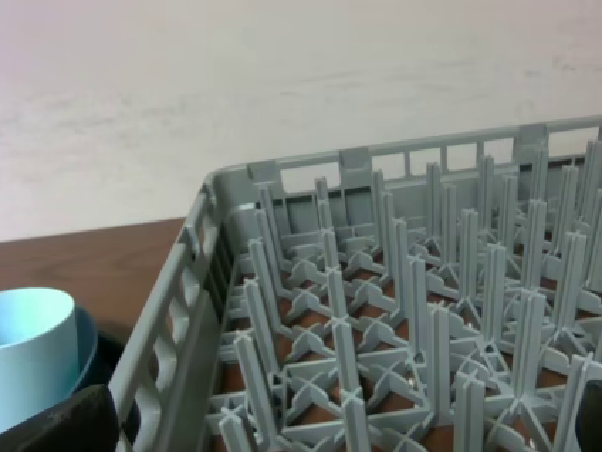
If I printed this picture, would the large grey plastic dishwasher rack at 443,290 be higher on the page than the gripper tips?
yes
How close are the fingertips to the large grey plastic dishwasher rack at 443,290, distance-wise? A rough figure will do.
32 centimeters
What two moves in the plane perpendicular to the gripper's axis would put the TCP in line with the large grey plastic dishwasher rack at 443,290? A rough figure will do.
9 centimeters right; 13 centimeters down
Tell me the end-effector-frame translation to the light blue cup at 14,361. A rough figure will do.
19 centimeters left; 9 centimeters down; 14 centimeters forward
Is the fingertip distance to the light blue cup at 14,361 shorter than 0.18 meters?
no
